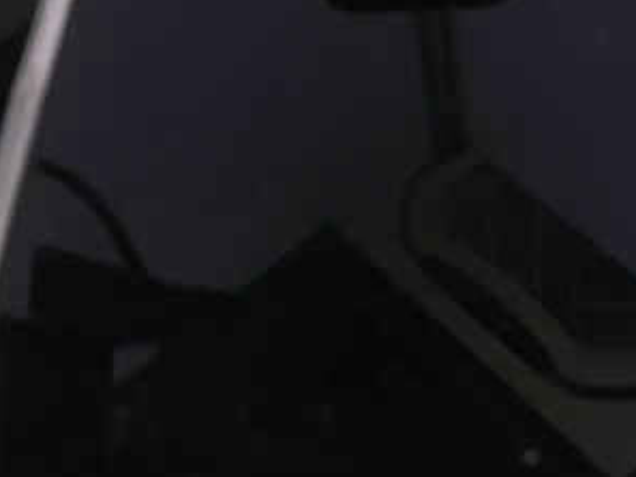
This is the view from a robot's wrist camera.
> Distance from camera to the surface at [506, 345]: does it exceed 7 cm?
Yes
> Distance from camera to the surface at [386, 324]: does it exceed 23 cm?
No
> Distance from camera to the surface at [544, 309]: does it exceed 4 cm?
Yes
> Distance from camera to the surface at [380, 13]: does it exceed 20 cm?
No
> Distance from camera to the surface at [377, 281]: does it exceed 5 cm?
Yes
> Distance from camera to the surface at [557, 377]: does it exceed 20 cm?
No
